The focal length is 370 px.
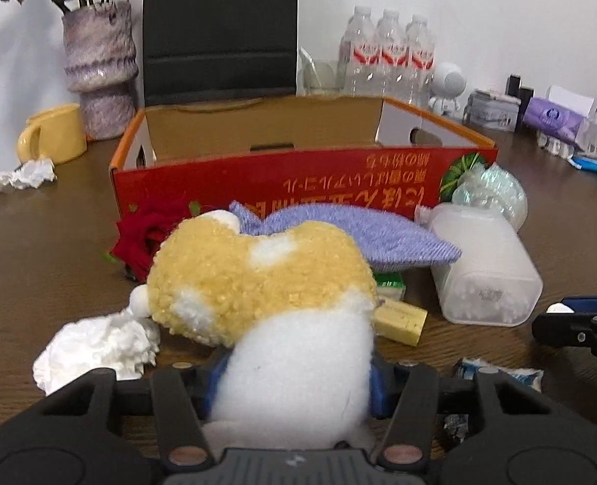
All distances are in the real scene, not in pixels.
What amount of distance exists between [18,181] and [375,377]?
502 millimetres

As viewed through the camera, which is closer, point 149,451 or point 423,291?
point 149,451

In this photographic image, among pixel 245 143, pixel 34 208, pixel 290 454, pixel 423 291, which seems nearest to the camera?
pixel 290 454

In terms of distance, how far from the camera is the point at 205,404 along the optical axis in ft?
0.314

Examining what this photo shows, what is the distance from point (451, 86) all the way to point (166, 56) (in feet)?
1.851

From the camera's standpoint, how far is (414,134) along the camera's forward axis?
0.434m

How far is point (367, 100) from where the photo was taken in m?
0.486

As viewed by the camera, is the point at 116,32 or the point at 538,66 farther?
the point at 538,66

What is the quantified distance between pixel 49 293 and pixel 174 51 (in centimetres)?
45.6

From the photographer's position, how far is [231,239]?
15.1 centimetres

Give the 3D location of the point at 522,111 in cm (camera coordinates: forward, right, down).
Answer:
(72.9, 53.8, -32.1)

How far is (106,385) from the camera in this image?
81 mm

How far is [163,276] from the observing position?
148mm

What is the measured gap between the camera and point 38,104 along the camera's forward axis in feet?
1.913

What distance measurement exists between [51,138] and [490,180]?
0.561 metres

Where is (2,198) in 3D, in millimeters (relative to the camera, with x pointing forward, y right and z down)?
(368, -391, -63)

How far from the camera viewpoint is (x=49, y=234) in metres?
0.290

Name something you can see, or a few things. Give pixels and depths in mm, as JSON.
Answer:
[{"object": "yellow-and-white plush toy", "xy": [264, 282], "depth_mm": 133}, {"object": "red cardboard box", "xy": [279, 179], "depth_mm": 259}, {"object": "crumpled tissue", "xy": [96, 354], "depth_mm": 144}]
